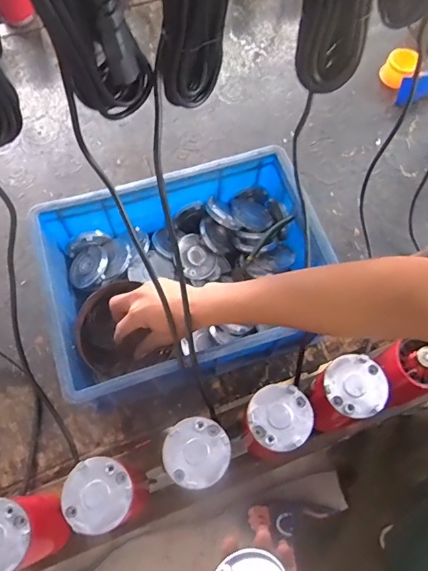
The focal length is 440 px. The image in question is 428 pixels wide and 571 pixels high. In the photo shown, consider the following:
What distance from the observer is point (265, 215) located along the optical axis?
0.740 meters

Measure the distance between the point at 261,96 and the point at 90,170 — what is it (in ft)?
1.318

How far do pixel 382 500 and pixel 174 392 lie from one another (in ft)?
1.080

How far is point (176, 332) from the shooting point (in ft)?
1.826

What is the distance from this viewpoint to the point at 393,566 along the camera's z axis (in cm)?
52.8

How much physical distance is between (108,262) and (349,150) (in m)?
0.545

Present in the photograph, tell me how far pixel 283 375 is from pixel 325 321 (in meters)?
0.275

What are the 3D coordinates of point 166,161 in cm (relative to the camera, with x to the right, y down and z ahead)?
(-9.8, -25.3, 89.8)

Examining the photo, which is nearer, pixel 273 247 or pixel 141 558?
pixel 273 247

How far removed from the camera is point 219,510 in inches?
52.90

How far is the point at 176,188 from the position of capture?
694 mm

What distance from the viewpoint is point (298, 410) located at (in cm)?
51.8

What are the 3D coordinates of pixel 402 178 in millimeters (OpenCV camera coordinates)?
(377, -213, 878)

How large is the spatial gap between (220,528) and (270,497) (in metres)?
0.176

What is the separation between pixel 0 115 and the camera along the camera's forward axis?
420mm

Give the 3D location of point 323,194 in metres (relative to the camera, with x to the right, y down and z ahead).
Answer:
(0.215, -0.178, 0.859)

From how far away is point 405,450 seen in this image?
25.27 inches

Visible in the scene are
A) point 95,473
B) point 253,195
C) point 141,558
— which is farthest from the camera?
point 141,558

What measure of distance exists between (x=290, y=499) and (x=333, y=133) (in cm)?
107.6

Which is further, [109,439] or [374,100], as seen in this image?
[374,100]

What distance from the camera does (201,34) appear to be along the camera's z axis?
400 mm

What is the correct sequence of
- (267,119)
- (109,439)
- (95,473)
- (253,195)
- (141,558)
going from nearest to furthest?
(95,473) → (109,439) → (253,195) → (267,119) → (141,558)

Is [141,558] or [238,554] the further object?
[141,558]
